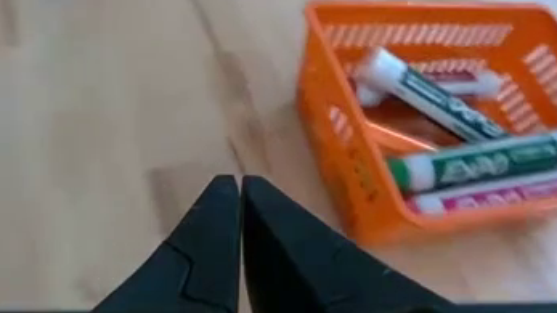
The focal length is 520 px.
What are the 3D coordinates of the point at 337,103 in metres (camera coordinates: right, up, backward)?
(0.024, 0.023, -0.226)

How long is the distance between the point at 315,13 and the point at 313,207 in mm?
90

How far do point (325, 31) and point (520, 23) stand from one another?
0.120 m

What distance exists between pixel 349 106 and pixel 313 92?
0.038 m

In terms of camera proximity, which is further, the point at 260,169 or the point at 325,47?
the point at 260,169

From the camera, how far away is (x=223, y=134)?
25.6 cm

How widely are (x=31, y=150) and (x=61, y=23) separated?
0.080 metres

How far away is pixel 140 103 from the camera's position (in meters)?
0.249

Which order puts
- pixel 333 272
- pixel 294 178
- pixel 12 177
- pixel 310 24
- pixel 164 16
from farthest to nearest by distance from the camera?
pixel 164 16
pixel 294 178
pixel 310 24
pixel 12 177
pixel 333 272

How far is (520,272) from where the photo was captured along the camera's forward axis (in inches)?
10.74

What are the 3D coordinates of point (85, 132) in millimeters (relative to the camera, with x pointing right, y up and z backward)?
(-88, 11, -230)

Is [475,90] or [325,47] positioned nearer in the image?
[325,47]

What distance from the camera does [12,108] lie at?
8.78 inches

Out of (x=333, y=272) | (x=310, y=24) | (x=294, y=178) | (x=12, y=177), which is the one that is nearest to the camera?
(x=333, y=272)

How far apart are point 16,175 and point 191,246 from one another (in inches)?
6.56

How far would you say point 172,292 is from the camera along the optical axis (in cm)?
6.1

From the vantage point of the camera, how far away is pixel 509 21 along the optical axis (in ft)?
0.979

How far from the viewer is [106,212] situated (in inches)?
8.47

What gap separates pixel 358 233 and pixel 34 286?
13.5 cm

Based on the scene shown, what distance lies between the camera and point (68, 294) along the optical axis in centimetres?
19.4

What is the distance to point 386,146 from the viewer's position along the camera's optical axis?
0.263 m

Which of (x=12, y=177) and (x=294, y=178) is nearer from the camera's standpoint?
(x=12, y=177)

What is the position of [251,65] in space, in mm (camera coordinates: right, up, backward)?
(-16, 51, -287)
